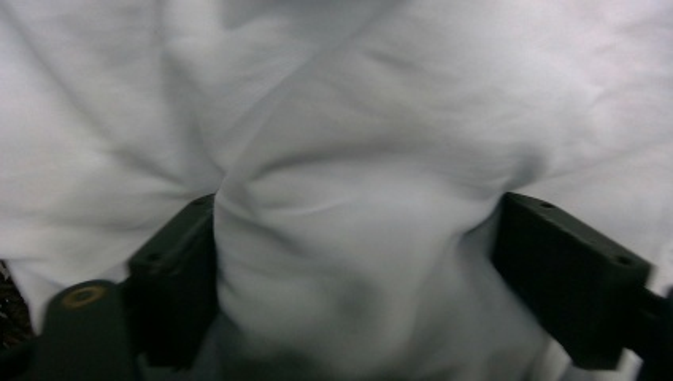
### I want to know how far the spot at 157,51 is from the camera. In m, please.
0.099 m.

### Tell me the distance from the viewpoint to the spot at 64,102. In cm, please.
The camera is 10.2 cm from the spot at 64,102.

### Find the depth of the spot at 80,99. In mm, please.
Estimated at 102 mm.

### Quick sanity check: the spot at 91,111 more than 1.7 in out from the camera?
Yep

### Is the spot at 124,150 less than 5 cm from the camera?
Nope

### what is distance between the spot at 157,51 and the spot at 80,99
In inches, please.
It's about 1.1 in.

